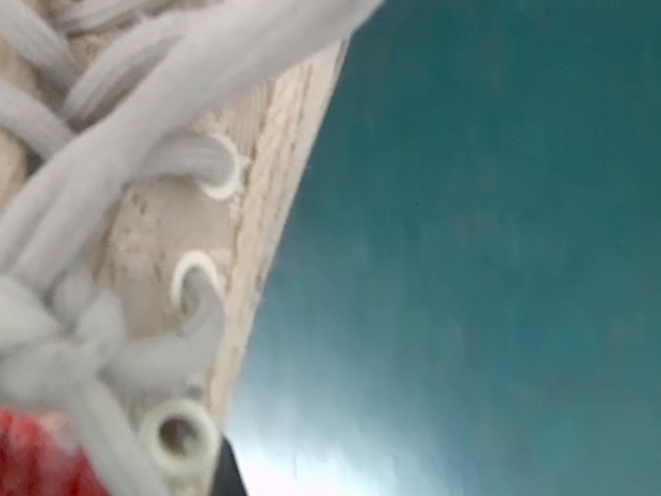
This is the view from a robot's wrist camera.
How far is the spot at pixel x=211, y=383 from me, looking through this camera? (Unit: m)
Roughly 0.082 m
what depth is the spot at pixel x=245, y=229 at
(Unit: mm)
Roughly 89 mm
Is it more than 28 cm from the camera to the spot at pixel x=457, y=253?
Nope
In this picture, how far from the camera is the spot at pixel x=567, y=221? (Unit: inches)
Roughly 6.9 in
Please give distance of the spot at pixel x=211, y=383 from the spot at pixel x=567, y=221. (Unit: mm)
Roughly 121 mm
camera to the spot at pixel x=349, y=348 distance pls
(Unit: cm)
Roughly 17.2 cm
